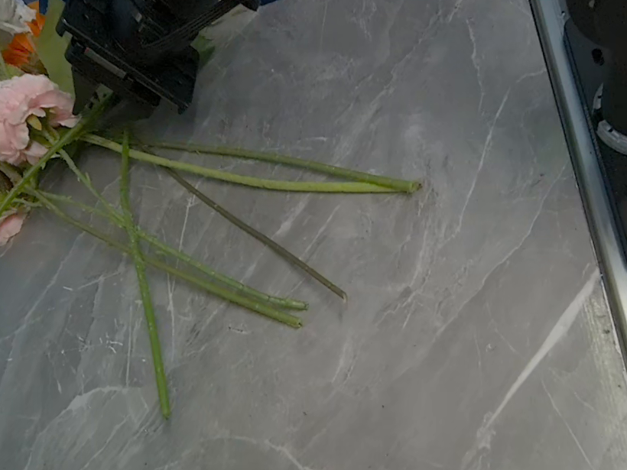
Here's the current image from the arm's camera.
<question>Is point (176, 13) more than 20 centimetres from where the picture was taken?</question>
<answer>yep</answer>
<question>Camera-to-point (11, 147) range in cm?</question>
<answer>47.7 centimetres</answer>
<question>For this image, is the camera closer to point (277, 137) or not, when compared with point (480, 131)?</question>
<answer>nope</answer>
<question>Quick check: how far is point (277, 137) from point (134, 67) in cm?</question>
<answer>11.9 centimetres</answer>
